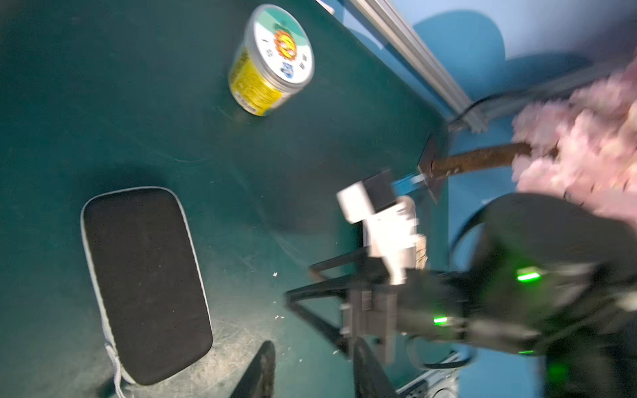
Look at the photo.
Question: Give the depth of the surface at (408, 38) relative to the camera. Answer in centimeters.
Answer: 45.2 centimeters, roughly.

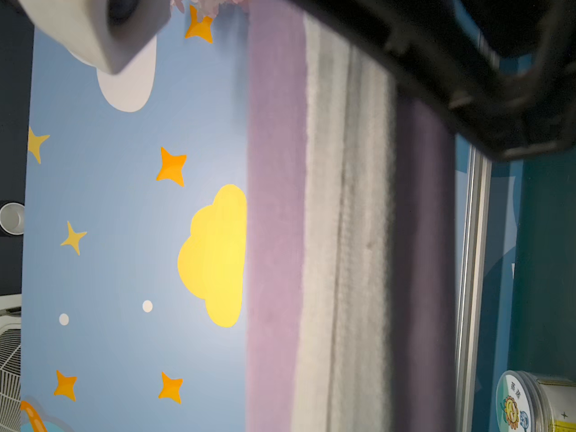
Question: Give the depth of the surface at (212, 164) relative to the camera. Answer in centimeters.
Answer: 58.9 centimeters, roughly.

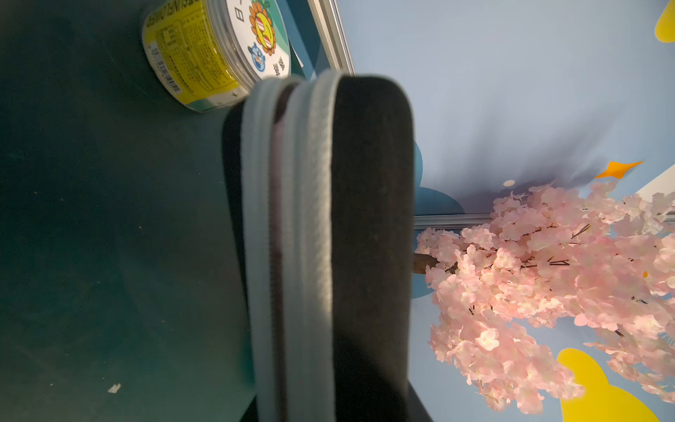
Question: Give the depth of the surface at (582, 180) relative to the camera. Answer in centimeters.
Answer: 52.5 centimeters, roughly.

